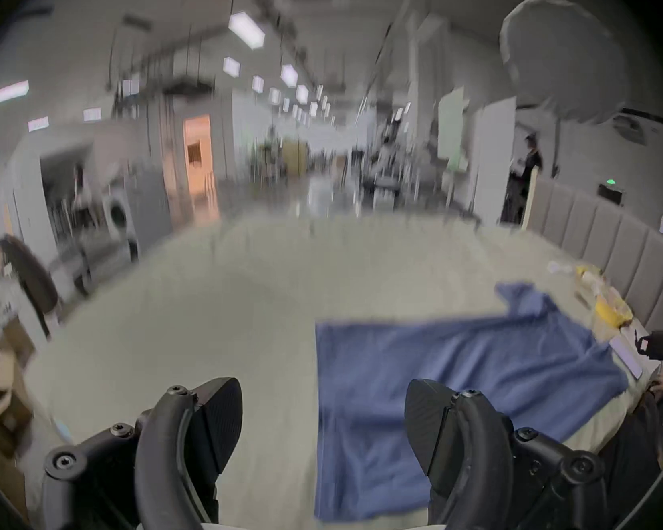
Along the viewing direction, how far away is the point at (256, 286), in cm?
Roughly 52.9 centimeters
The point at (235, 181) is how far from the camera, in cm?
Roughly 641.4 centimeters
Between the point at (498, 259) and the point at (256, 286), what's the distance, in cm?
Roughly 80.1 centimeters
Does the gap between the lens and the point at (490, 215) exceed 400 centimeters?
Nope
